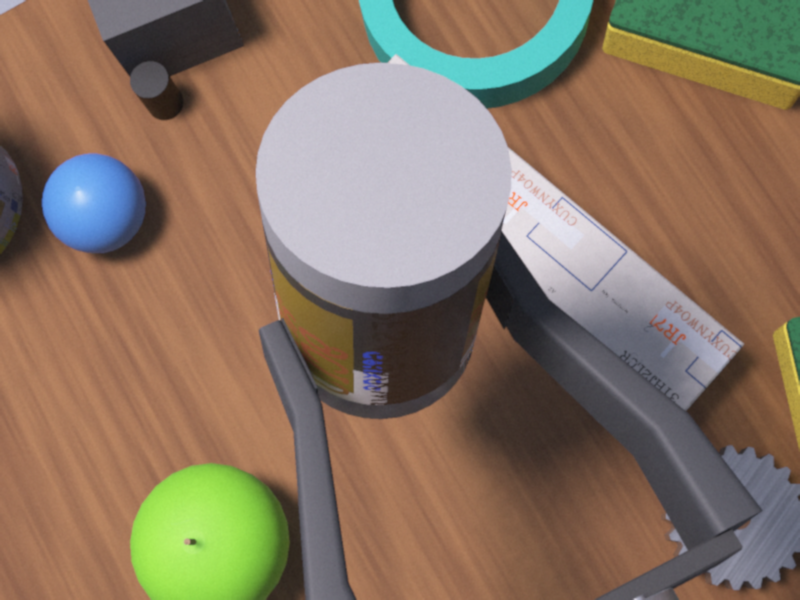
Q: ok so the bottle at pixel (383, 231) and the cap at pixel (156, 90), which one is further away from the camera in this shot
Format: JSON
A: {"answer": "cap"}
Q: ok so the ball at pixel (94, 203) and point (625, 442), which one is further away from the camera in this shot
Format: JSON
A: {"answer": "ball at pixel (94, 203)"}
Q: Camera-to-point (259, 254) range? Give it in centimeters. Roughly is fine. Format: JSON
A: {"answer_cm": 52}
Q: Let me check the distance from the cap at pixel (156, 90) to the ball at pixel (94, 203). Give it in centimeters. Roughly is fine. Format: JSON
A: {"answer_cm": 6}
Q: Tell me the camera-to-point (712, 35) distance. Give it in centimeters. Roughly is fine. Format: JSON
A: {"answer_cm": 49}
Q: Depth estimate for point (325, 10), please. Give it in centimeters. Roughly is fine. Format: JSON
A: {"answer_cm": 54}
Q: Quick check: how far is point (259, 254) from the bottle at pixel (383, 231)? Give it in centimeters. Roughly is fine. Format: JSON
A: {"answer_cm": 26}
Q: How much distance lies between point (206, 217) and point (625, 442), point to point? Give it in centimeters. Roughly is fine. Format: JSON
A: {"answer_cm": 26}
